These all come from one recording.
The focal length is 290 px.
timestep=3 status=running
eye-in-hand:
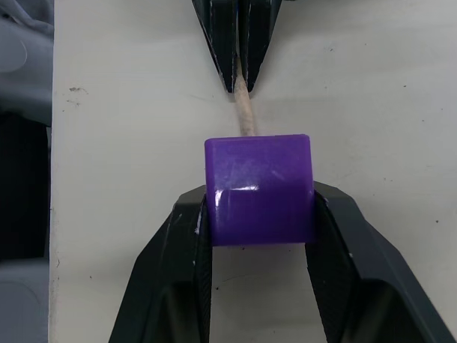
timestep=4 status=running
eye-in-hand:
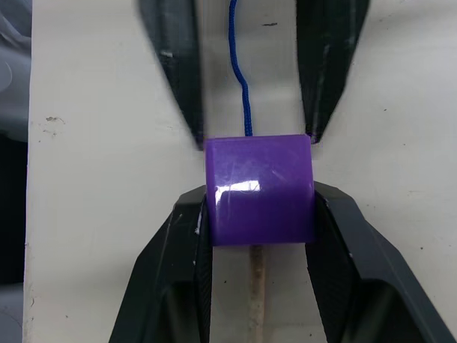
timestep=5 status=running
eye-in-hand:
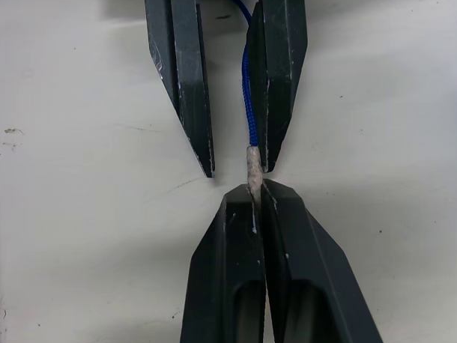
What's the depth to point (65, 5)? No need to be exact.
The depth is 13 cm.
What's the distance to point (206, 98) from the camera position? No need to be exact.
The camera is 9 cm from point (206, 98).
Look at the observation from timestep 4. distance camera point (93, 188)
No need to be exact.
Looks like 11 cm.
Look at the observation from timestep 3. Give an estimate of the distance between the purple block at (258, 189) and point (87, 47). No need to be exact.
It comes to 10 cm.
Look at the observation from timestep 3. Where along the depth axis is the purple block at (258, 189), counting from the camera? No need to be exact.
The depth is 8 cm.
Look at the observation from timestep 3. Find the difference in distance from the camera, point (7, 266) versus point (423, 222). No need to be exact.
Around 13 cm deeper.
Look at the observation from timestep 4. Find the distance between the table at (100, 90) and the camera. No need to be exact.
12 cm or so.
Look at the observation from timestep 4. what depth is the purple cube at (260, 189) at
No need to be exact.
8 cm.
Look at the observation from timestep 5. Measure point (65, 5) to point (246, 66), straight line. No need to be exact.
Around 9 cm, point to point.
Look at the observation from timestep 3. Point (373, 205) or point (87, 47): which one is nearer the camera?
Point (373, 205) is closer.
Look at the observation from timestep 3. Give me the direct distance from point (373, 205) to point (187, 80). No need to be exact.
Approximately 8 cm.
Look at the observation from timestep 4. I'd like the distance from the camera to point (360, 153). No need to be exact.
11 cm from the camera.
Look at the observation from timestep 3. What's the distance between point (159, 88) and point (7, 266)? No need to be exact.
~21 cm
